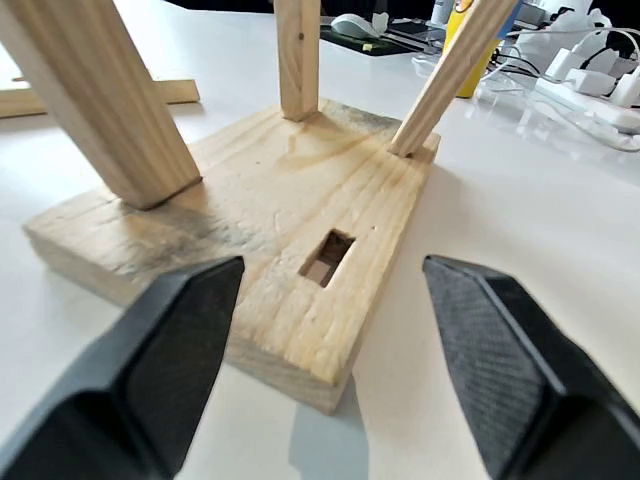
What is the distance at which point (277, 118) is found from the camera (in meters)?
0.24

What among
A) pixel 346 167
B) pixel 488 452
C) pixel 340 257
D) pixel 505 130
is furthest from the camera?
pixel 505 130

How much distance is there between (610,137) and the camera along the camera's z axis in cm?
43.3

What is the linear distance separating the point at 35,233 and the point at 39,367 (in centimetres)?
5.3

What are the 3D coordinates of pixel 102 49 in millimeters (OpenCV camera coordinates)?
(-82, -76, 111)

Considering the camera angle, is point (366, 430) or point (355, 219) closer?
point (366, 430)

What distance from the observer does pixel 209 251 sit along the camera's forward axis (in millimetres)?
122

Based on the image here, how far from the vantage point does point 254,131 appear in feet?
0.71

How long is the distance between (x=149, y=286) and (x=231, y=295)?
0.02m

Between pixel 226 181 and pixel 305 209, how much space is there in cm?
4.7

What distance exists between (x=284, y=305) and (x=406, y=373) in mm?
56

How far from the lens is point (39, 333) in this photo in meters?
0.11

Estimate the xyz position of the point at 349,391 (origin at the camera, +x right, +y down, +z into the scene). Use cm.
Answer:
(1.0, 5.1, 11.3)

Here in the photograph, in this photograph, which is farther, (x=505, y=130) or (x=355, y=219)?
(x=505, y=130)

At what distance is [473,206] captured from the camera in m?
0.23

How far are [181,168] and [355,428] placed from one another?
0.14 metres

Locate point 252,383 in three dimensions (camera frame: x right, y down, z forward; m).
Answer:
(-0.026, 0.046, 0.110)

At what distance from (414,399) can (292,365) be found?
51 mm

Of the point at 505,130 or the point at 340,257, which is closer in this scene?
the point at 340,257

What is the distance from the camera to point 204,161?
0.18 m

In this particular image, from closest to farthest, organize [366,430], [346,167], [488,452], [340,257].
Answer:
[488,452]
[366,430]
[340,257]
[346,167]

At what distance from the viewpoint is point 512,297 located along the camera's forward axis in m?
0.07

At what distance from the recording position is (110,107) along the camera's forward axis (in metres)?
0.12
